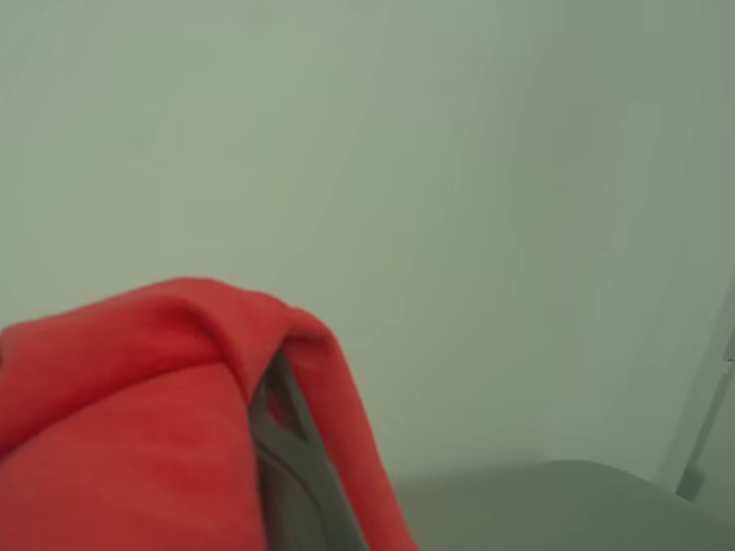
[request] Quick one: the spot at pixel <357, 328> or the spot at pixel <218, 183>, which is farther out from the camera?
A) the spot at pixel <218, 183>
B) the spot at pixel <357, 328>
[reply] B) the spot at pixel <357, 328>
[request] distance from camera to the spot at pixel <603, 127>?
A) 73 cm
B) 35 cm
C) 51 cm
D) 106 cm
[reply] A) 73 cm
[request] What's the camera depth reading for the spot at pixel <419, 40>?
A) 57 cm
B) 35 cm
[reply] A) 57 cm
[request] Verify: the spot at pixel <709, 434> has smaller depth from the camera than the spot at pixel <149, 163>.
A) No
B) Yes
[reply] A) No
